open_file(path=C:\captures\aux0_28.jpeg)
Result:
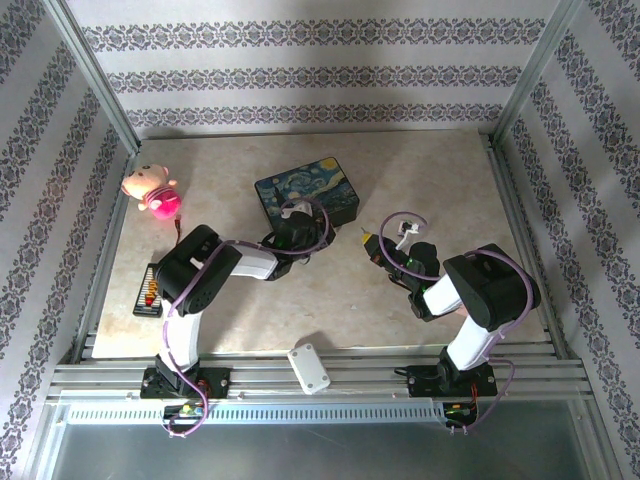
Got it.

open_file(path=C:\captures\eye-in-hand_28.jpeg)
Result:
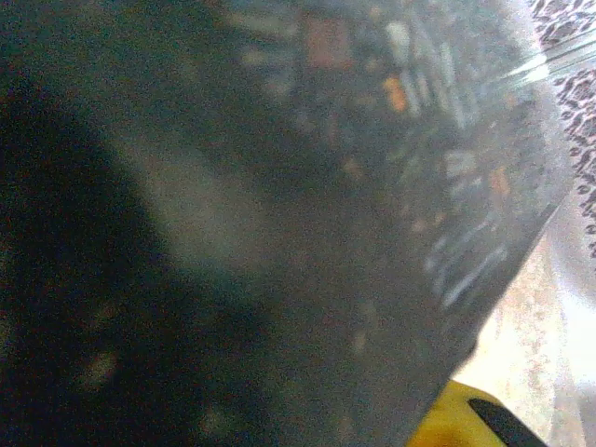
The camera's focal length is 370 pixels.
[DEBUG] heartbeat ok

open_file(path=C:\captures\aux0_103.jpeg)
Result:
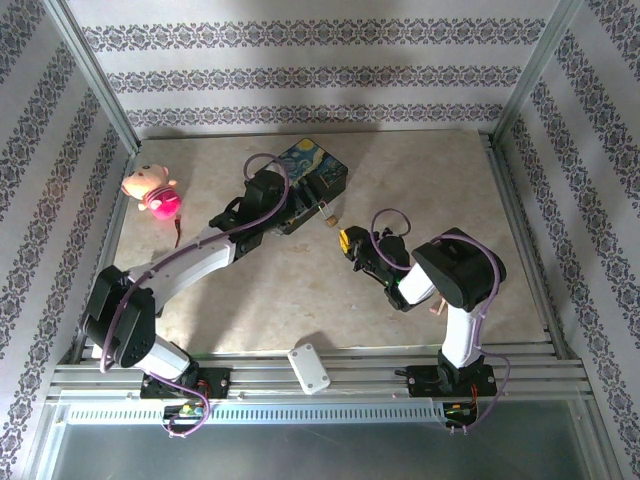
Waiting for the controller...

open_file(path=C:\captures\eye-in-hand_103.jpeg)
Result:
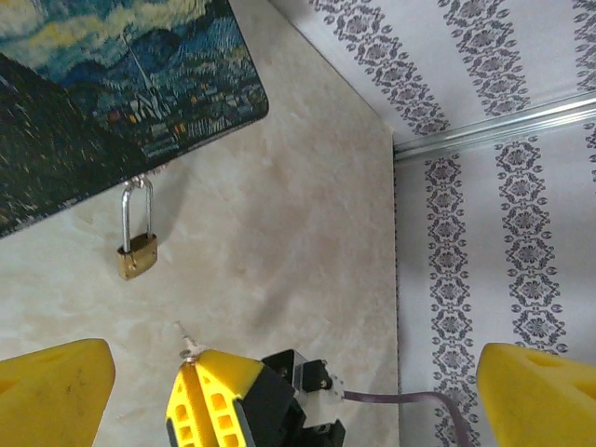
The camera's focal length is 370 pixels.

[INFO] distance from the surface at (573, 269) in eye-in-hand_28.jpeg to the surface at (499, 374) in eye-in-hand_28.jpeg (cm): 35.1
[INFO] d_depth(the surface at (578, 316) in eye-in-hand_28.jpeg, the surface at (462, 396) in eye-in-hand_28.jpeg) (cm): 44.4
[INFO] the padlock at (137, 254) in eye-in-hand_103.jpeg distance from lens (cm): 25.5
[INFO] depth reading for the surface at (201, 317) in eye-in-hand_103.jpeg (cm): 31.9
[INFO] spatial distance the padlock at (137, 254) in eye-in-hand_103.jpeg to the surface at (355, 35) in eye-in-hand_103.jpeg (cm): 43.9
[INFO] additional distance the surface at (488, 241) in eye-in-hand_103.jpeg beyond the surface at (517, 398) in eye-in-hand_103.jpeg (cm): 57.7
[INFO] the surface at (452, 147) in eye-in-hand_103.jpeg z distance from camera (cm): 73.3
